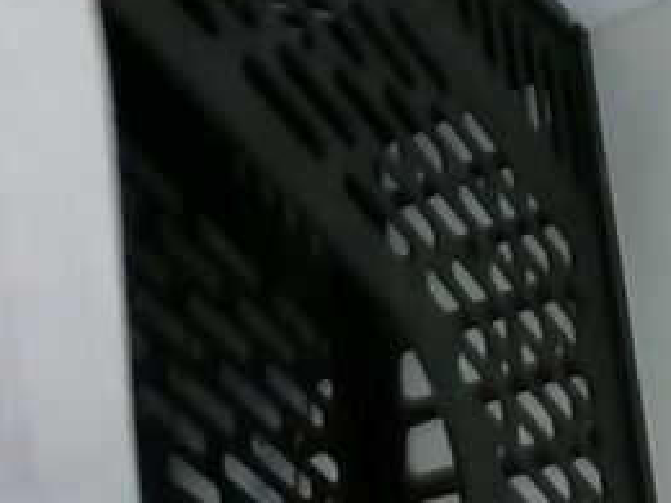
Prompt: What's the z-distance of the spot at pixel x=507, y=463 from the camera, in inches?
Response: 13.5 inches

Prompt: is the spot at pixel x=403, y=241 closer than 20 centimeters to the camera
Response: no

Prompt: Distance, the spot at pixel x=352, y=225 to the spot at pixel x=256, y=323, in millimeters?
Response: 126 millimeters

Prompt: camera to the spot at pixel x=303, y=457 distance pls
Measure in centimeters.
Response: 42.3 centimeters

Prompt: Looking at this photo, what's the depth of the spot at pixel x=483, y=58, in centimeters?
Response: 40.3 centimeters

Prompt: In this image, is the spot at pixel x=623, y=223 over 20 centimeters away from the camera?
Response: yes

